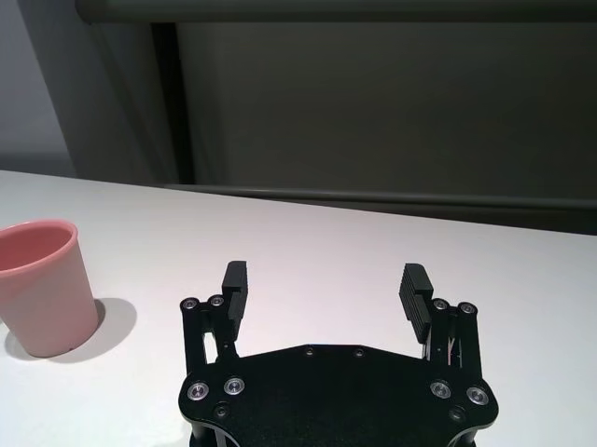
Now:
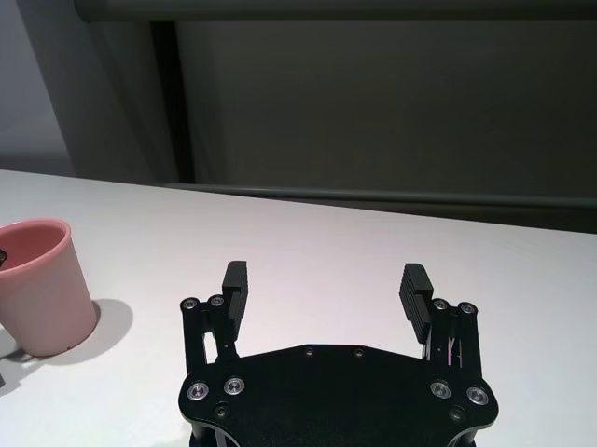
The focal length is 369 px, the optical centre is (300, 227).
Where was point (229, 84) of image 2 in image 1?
[230, 85]
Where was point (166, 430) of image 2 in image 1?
[166, 431]
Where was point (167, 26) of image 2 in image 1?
[168, 28]
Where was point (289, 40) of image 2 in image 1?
[289, 42]
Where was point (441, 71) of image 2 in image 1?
[441, 72]
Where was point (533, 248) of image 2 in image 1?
[532, 249]
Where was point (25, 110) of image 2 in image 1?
[27, 111]
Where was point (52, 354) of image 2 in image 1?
[54, 354]
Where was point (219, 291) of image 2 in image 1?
[219, 291]
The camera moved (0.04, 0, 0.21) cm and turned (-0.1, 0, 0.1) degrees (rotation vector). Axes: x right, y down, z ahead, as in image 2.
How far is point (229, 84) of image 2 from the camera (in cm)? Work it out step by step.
In image 1: (230, 85)
Lens distortion: small
Corrected for the turn = (230, 85) rotated by (0.1, 0, -0.1) degrees = (230, 84)
Parallax in x = 230 - 229 = 1 px, too small to triangulate
Depth by eye ≈ 84.9 cm
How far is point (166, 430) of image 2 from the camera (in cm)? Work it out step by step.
In image 1: (166, 431)
Lens distortion: small
Corrected for the turn = (166, 431) rotated by (0.1, 0, -0.1) degrees = (166, 430)
Parallax in x = 166 - 166 = 0 px, too small to triangulate
Depth by eye ≈ 21.0 cm
